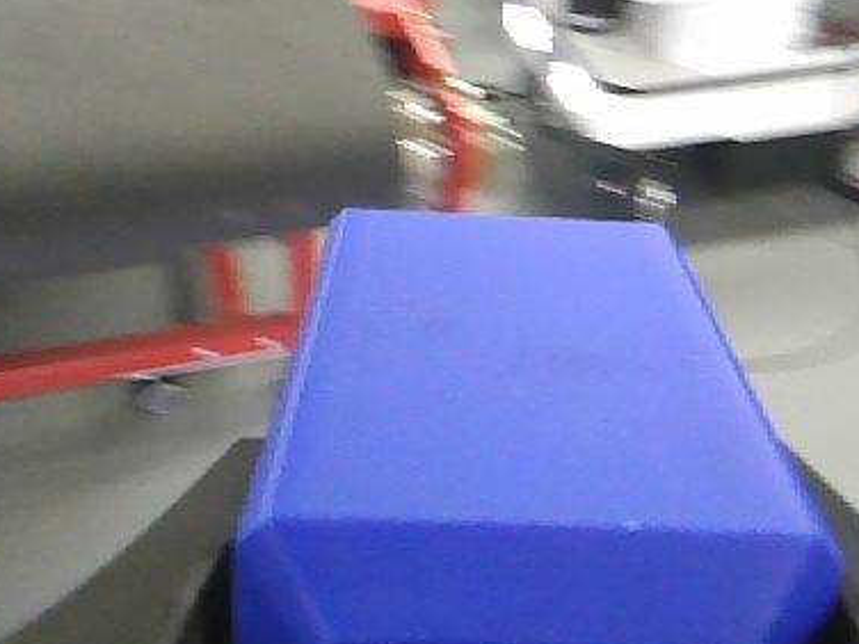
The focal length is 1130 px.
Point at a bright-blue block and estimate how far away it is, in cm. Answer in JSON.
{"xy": [533, 544], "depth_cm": 8.5}
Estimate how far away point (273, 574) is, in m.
0.09
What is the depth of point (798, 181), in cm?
215.9
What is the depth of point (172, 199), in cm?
67.6
